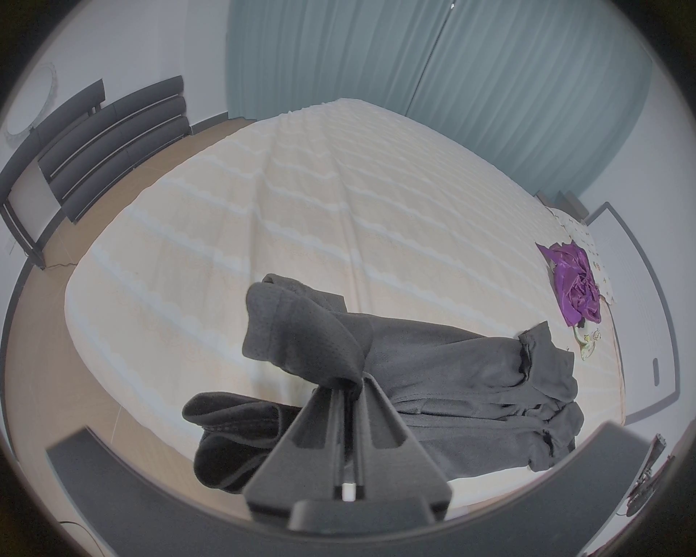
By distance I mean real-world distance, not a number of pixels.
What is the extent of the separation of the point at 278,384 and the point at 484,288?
1.016ft

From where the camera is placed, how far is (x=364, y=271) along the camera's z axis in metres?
0.216

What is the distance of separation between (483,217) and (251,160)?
1.706ft

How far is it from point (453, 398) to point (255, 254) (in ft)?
0.868

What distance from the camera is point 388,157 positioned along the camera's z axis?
0.411 meters

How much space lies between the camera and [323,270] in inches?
7.99

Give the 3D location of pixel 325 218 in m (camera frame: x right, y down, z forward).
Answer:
(-0.029, -0.080, 0.244)

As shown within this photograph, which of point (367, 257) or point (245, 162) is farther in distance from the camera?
point (245, 162)

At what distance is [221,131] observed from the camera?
114.7 centimetres

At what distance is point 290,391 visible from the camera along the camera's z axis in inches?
5.36

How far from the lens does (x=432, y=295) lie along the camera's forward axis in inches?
8.80

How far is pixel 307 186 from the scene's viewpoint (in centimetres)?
27.1

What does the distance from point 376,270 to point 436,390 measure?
5.75 inches

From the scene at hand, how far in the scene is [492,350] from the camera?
0.188 meters

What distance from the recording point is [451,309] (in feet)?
0.724

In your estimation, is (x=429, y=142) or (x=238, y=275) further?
(x=429, y=142)

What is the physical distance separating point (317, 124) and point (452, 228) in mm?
461

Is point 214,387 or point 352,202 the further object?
point 352,202

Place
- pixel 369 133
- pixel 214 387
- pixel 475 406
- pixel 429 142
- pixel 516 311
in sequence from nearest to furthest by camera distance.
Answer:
pixel 214 387 → pixel 475 406 → pixel 516 311 → pixel 369 133 → pixel 429 142

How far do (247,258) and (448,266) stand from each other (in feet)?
0.878

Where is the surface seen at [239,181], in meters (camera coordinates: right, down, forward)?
(-0.167, -0.151, 0.248)

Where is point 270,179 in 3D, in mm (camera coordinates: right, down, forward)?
(-119, -155, 262)

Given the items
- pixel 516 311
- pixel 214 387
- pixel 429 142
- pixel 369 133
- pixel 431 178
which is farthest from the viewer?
pixel 429 142
